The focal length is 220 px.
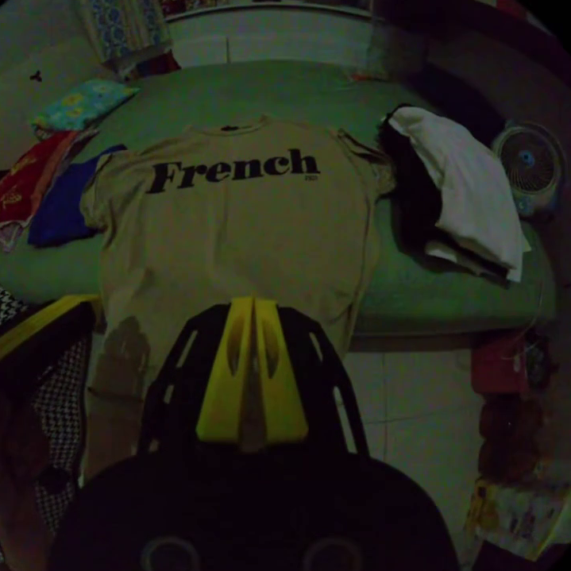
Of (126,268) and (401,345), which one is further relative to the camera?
(401,345)

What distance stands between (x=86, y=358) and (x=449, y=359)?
173.4cm

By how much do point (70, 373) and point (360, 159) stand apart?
4.384 feet

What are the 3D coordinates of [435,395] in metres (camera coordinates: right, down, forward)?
(0.694, 0.468, 0.811)

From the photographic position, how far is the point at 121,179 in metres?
0.484

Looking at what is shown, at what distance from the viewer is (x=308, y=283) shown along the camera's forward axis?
0.392 meters

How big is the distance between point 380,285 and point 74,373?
1205 millimetres

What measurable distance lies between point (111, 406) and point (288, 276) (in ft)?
1.203

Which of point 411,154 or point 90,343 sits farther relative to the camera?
point 90,343

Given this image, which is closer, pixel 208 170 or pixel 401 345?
pixel 208 170

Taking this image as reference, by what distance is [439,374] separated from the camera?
848mm

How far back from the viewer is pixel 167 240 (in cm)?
42.5

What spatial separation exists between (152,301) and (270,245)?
0.791 ft

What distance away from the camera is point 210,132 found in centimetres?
60.0

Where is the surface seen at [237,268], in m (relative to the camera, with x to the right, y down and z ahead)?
(-0.087, -0.033, 0.398)

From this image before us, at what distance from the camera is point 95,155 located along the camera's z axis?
0.639 m

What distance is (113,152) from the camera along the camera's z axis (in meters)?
0.514

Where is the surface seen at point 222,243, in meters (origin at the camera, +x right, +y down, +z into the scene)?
(-0.120, -0.083, 0.419)

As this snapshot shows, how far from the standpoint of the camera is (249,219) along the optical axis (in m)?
0.444

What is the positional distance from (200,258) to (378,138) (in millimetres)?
613

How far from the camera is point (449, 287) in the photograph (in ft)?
1.387
